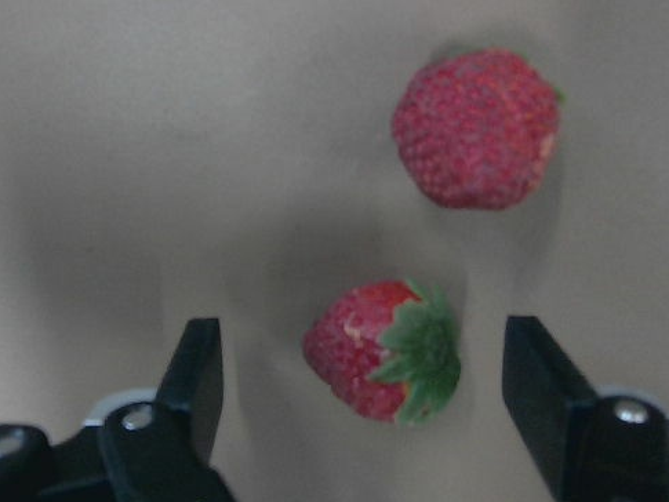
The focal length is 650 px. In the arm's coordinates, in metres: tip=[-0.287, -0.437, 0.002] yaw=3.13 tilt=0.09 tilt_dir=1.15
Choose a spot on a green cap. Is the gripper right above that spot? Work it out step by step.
Green cap: at (424, 345)
Where the gripper would land: (363, 350)
Error right in the picture ≈ 0.013 m
Error up in the picture ≈ 0.014 m
Picture right, in the arm's axes = (cos(yaw), sin(yaw)) = (cos(3.13), sin(3.13)) = (-1.000, 0.012)
Picture up, in the arm's axes = (-sin(yaw), cos(yaw)) = (-0.012, -1.000)
Move = error right × picture right + error up × picture up = 0.013 × (-1.000, 0.012) + 0.014 × (-0.012, -1.000) = (-0.013, -0.014) m
Target = tip + move = (-0.287, -0.437) + (-0.013, -0.014) = (-0.300, -0.451) m
Distance to move = √((-0.013)² + (-0.014)²) = 0.019 m
Lined up (within 0.02 m)? 0.019 < 0.02, so yes
